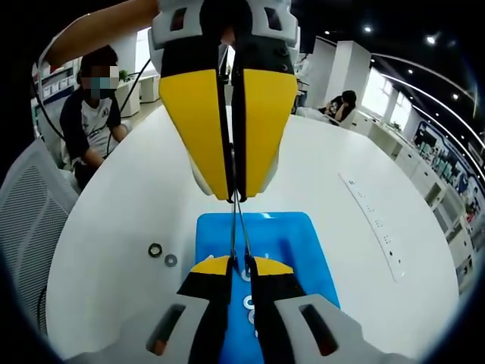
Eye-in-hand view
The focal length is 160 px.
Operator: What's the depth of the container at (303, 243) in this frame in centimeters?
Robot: 16.6
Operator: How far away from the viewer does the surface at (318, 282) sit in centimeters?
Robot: 12.6
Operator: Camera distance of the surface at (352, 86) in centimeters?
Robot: 277.3
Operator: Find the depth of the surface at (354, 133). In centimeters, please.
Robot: 72.8
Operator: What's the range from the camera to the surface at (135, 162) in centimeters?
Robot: 28.0
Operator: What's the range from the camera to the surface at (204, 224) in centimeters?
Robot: 14.8
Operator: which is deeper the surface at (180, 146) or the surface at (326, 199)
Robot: surface at (180, 146)
